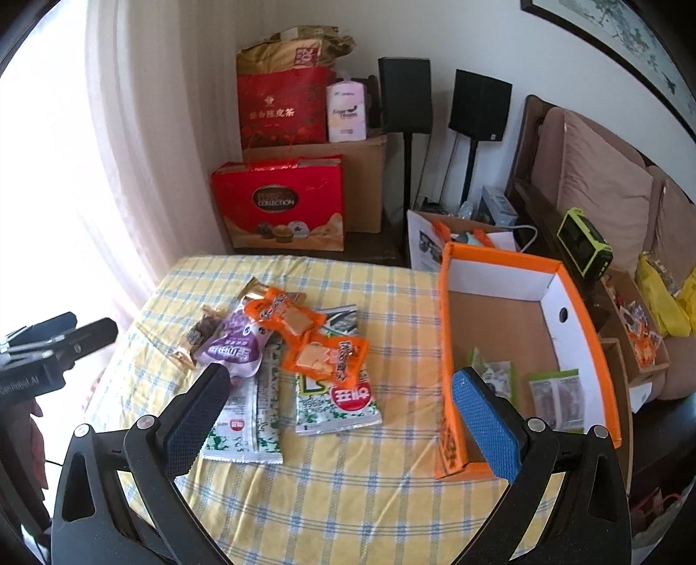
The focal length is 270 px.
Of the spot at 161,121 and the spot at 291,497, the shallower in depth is the spot at 291,497.
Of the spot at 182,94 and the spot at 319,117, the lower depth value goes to the spot at 182,94.
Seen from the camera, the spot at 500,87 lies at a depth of 51.5 cm.
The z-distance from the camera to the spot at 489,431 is 7.0 cm.
